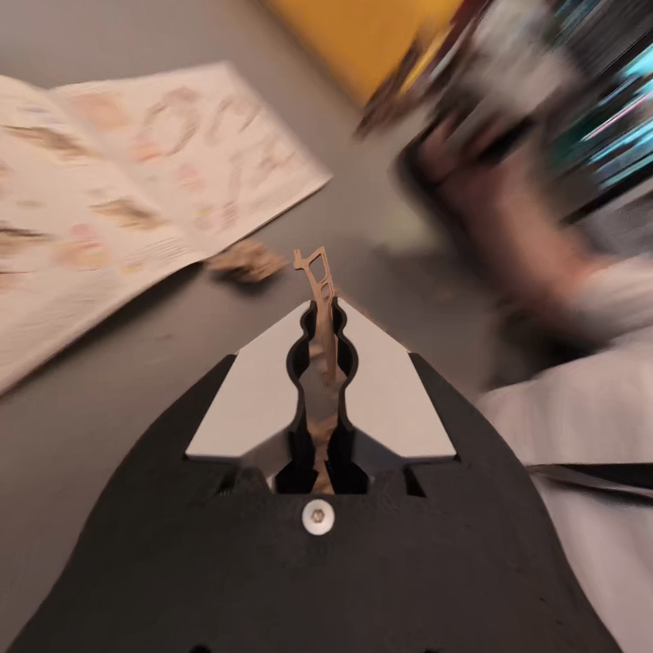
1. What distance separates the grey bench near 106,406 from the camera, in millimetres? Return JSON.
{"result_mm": 140}
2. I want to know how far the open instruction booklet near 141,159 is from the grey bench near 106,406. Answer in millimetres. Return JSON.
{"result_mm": 167}
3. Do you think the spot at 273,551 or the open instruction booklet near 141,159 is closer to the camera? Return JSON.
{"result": "spot at 273,551"}
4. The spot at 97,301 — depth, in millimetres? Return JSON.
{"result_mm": 141}
